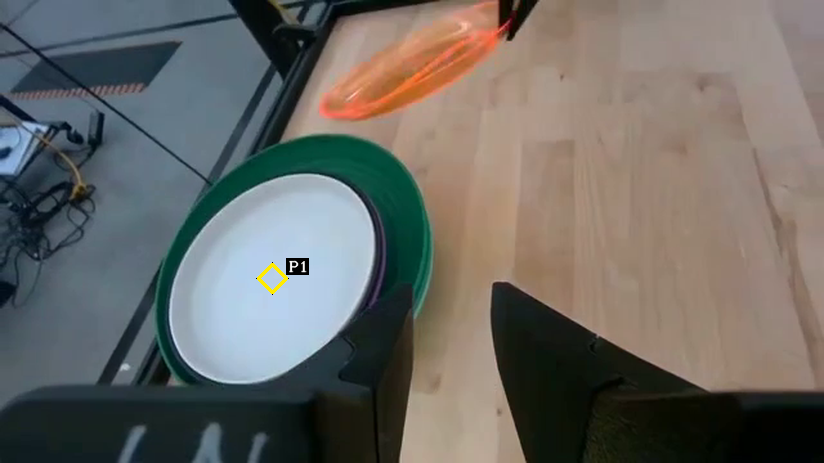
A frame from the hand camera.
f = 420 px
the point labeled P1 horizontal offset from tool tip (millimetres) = left: 134
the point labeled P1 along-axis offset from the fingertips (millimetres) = 226
